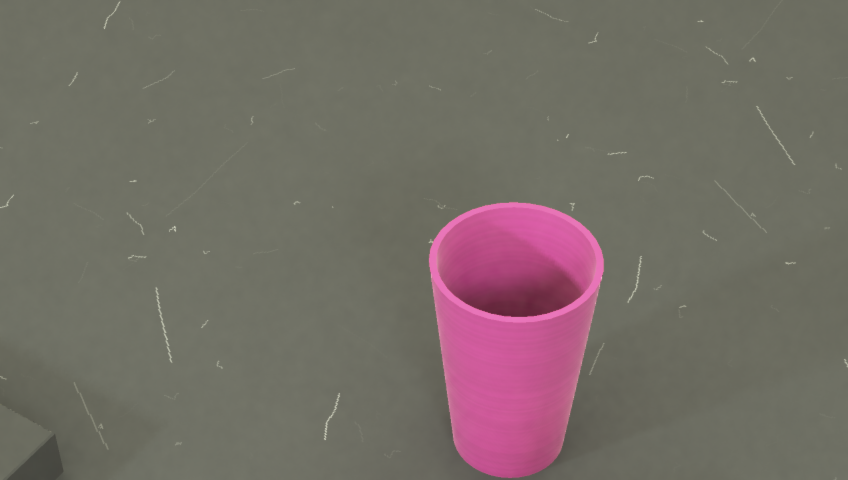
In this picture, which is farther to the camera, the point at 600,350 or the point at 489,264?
the point at 600,350

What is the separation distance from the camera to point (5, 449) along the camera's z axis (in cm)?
73.7

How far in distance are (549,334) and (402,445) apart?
119 mm

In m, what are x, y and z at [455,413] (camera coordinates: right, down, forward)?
(0.014, 0.076, 0.748)

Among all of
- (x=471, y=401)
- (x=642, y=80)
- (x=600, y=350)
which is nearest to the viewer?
(x=471, y=401)

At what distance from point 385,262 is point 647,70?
0.217m

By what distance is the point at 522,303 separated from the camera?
0.759 meters

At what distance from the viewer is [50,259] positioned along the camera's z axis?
865 millimetres

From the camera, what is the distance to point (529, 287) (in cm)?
75.3

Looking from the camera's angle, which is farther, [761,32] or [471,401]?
[761,32]

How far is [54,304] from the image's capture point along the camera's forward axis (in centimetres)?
84.1

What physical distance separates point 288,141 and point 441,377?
0.193 m

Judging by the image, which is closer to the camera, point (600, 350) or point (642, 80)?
point (600, 350)

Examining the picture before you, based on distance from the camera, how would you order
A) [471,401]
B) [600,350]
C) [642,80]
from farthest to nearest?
[642,80] → [600,350] → [471,401]

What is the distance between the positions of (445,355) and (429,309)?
11.4 centimetres

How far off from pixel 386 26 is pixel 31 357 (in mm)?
314

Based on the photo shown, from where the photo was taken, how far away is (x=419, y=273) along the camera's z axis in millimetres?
856

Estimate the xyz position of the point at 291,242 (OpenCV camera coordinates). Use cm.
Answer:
(-6.8, 0.1, 87.3)

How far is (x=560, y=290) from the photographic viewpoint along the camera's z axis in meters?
0.744

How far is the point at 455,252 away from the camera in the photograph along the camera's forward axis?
2.389ft

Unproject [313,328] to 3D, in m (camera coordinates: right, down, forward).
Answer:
(-0.053, 0.043, 0.828)

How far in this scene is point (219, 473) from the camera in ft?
2.500

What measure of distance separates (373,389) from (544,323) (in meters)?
0.143
